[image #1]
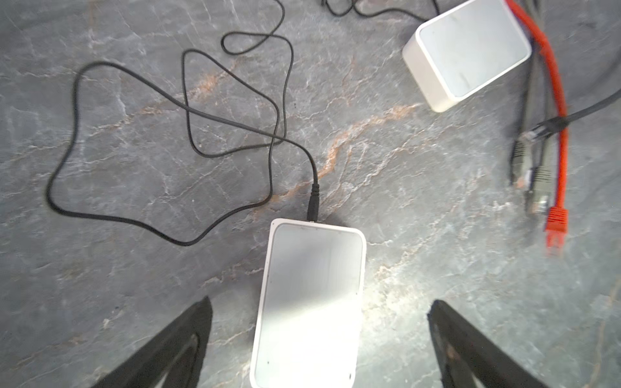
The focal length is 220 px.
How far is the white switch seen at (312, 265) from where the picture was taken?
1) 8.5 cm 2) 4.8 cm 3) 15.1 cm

3) 15.1 cm

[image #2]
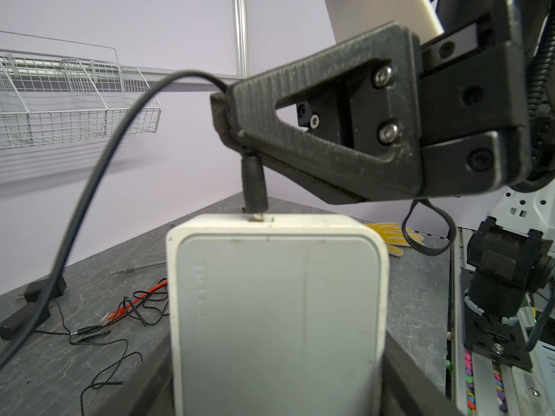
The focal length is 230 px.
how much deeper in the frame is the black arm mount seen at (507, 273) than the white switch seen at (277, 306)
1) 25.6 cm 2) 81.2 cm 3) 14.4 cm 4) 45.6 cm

1) 25.6 cm

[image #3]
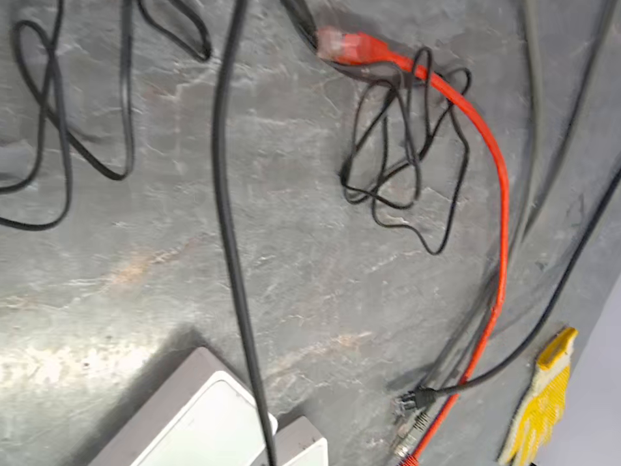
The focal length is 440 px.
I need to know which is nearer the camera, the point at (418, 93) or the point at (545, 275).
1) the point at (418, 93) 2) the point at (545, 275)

1) the point at (418, 93)

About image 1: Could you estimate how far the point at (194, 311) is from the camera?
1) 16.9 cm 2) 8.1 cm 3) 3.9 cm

2) 8.1 cm

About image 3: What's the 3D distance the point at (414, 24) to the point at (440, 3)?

2.2 cm

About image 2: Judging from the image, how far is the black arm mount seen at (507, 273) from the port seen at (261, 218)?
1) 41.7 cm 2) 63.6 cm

1) 41.7 cm

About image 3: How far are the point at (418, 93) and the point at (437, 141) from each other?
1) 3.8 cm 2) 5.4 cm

1) 3.8 cm

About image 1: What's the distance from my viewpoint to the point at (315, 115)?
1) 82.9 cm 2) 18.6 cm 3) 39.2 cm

2) 18.6 cm

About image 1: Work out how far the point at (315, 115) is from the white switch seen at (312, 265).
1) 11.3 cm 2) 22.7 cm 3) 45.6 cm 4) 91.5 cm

1) 11.3 cm

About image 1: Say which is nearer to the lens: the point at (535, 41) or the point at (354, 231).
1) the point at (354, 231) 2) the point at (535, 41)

1) the point at (354, 231)

